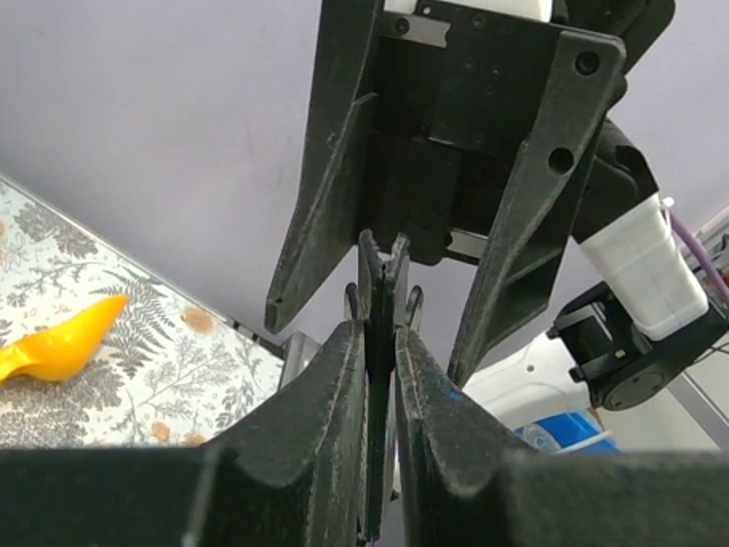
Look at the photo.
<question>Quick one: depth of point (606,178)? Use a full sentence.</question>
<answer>Seen from the camera, point (606,178) lies at a depth of 33.1 cm.</answer>
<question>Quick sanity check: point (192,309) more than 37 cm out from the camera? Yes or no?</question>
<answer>Yes</answer>
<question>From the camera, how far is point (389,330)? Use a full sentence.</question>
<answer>Point (389,330) lies at roughly 13.7 cm from the camera.</answer>
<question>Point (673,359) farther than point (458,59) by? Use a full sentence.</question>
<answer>The distance from the camera to point (673,359) exceeds that to point (458,59) by 26.6 cm.</answer>
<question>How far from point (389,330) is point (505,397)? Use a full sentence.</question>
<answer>Measured point to point, point (505,397) and point (389,330) are 42.1 cm apart.</answer>
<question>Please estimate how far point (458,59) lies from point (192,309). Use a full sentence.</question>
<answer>The distance of point (458,59) from point (192,309) is about 60.6 cm.</answer>
